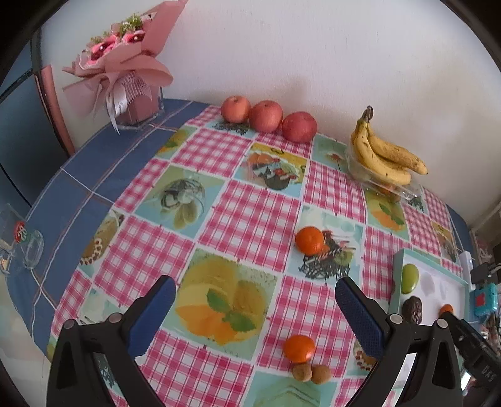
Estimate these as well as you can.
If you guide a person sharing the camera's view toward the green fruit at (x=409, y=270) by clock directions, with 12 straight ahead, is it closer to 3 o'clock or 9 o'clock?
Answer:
3 o'clock
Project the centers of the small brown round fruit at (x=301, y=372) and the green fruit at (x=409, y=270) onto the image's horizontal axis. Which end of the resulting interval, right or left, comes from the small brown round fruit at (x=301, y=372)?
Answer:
left
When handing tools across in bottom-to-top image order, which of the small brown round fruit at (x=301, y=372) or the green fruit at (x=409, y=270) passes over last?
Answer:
the green fruit
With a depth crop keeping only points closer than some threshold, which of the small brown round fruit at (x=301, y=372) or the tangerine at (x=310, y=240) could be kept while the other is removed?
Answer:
the small brown round fruit
